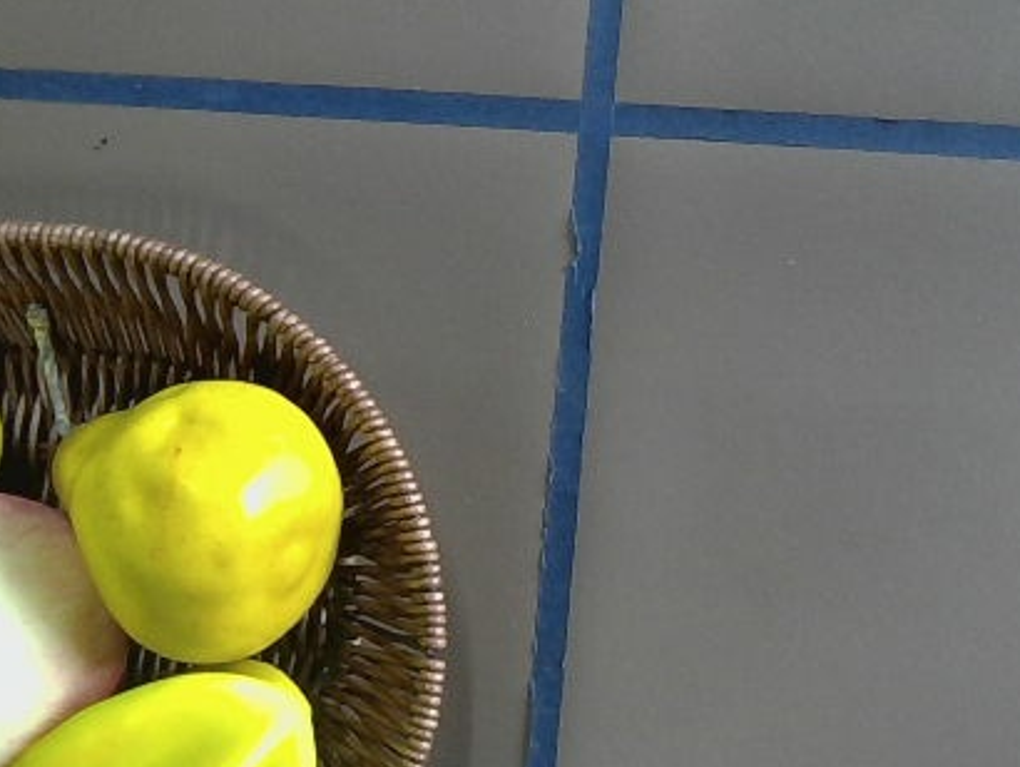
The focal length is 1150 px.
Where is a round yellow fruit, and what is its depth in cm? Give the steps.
Position in the image: (202, 494)
Opposite edges: (160, 394), (267, 646)
Size in pixels = √((267 − 160)² + (646 − 394)²) = 274 px
Real size ≈ 7.3 cm
Distance = focal length × real size / size in pixels = 1150 × 7.3 / 274 = 30.6 cm
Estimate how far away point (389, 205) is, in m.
0.360
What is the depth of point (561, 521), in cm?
35.9
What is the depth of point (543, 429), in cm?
35.8
